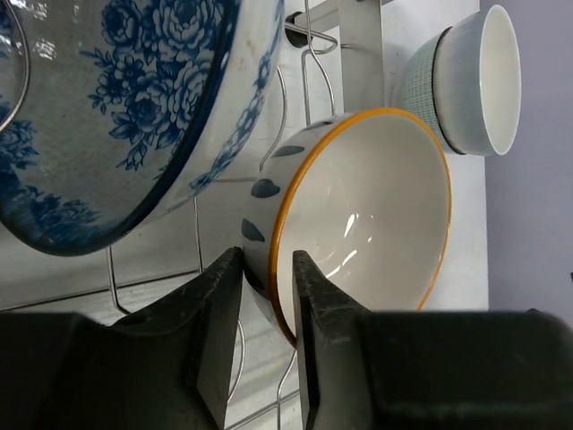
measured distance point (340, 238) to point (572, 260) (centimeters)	47.6
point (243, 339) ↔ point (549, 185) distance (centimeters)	50.5
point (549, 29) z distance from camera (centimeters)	47.3
